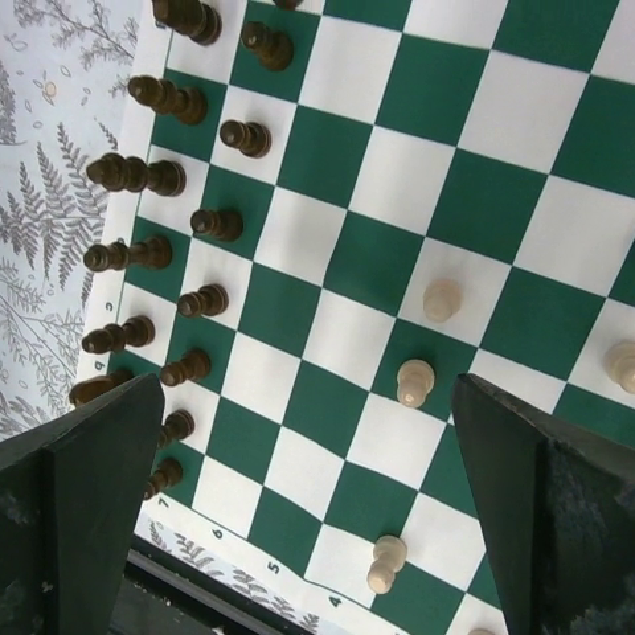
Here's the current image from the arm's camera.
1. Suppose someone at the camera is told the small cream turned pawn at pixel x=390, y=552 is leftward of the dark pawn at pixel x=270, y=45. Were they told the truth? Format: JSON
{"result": "no"}
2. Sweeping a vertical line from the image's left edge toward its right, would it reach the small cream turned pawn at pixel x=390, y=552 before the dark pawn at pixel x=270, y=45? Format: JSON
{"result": "no"}
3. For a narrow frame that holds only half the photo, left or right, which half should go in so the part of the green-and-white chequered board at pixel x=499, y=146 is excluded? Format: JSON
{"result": "left"}
